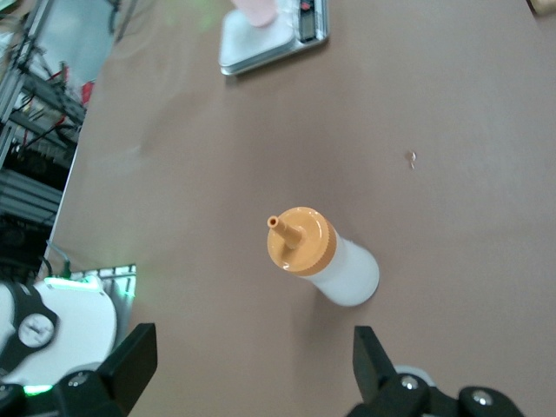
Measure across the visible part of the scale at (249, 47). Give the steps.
True span ≈ 20.0 cm
Edges: (220, 45), (327, 22)
Apparent span = √((327 - 220)² + (45 - 22)²) = 109 px
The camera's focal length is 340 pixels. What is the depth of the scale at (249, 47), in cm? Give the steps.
Distance from the camera = focal length × true span / apparent span = 340 × 20.0 / 109 = 62.4 cm
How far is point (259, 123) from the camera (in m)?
0.554
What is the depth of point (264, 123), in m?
0.549
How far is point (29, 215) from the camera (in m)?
1.334
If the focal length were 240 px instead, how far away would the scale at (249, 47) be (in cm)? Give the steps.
Distance from the camera = focal length × true span / apparent span = 240 × 20.0 / 109 = 44.0 cm
